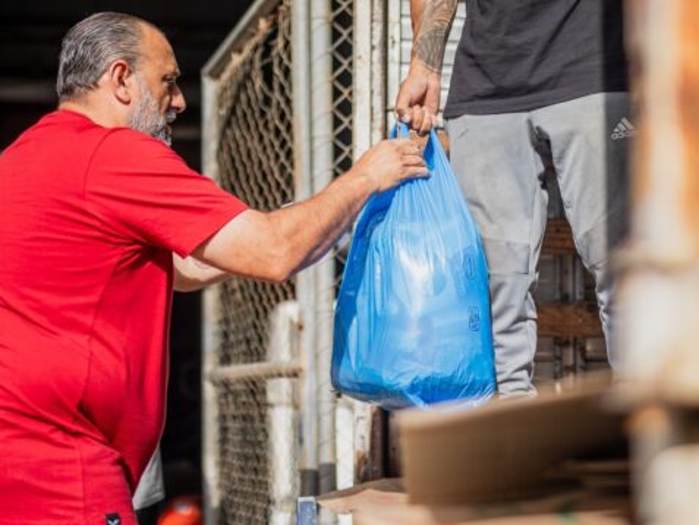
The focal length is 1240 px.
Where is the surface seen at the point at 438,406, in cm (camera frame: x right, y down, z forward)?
(20, 32, 278)

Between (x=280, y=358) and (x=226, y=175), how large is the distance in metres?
1.14

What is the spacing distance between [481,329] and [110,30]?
1.24 meters

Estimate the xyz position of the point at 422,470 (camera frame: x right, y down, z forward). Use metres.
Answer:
(0.10, 0.29, 1.74)

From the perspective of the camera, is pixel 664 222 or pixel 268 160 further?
pixel 268 160

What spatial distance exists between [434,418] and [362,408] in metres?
2.42

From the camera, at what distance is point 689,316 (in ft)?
4.26

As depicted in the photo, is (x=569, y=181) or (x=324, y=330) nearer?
(x=569, y=181)

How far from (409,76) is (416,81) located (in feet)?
0.09

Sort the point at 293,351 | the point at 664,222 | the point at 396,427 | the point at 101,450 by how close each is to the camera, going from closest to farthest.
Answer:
the point at 664,222 < the point at 101,450 < the point at 396,427 < the point at 293,351

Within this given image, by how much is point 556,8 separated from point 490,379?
892 mm

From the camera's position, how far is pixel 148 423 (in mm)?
2920

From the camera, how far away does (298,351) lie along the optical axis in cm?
458

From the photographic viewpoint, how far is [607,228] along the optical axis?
111 inches

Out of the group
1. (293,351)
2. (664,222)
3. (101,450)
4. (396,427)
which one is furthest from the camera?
(293,351)

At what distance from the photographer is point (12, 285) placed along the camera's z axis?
2813mm

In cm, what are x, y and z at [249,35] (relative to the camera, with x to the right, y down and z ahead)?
(-41, -93, 513)

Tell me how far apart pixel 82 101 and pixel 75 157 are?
0.31 meters

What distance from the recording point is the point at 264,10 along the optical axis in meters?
4.82

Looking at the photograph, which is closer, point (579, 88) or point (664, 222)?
point (664, 222)

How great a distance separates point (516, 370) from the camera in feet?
9.56

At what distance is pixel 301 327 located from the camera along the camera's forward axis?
4136 millimetres

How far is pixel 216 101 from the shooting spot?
19.4ft
